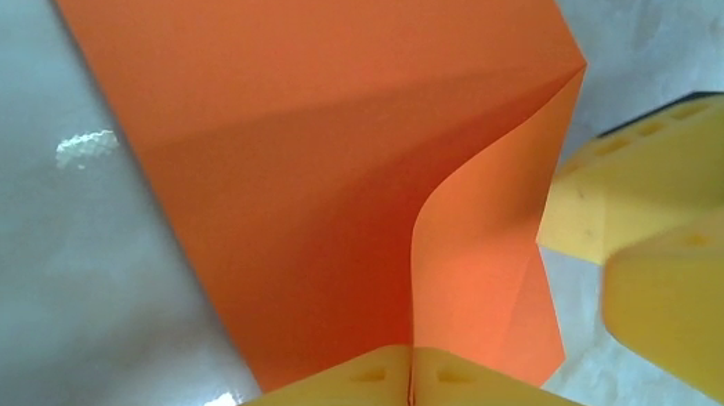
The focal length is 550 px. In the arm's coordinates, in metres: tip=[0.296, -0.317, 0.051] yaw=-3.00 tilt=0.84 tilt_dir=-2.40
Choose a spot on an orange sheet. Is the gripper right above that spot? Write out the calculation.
Orange sheet: at (317, 25)
Where the gripper would land: (303, 325)
Offset right in the picture ≈ 0.004 m
Offset up in the picture ≈ 0.067 m
Picture right, in the arm's axes = (cos(yaw), sin(yaw)) = (cos(-3.00), sin(-3.00)) = (-0.990, -0.141)
Picture up, in the arm's axes = (-sin(yaw), cos(yaw)) = (0.141, -0.990)
Move = offset right × picture right + offset up × picture up = 0.004 × (-0.990, -0.141) + 0.067 × (0.141, -0.990) = (0.005, -0.067) m
Target = tip + move = (0.296, -0.317) + (0.005, -0.067) = (0.301, -0.384) m
Length of the move = √(0.005² + (-0.067)²) = 0.067 m
Lined up (within 0.02 m)? 0.067 ≥ 0.02, so no
